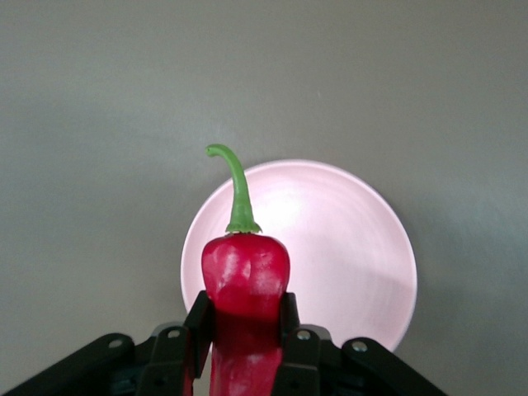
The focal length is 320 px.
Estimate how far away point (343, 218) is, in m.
0.276
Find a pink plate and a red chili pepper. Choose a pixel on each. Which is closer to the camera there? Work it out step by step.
Pink plate: at (352, 280), depth ~ 28.0 cm
Red chili pepper: at (244, 263), depth ~ 14.1 cm
Comparison: 14.1 < 28.0
Closer: red chili pepper
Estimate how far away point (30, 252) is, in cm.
33.2
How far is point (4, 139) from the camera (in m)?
0.328
